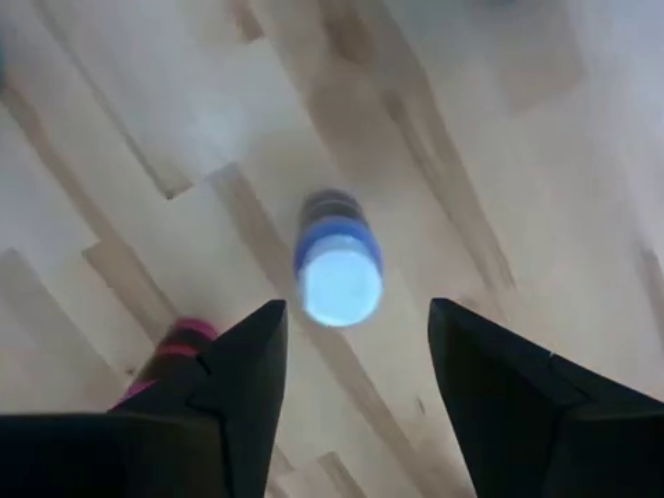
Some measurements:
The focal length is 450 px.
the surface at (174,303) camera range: 25.4 cm
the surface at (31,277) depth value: 24.7 cm
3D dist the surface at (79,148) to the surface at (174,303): 9.5 cm
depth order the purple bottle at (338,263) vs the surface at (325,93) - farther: the surface at (325,93)
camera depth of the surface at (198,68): 21.9 cm
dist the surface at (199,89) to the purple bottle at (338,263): 13.1 cm
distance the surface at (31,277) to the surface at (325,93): 19.0 cm
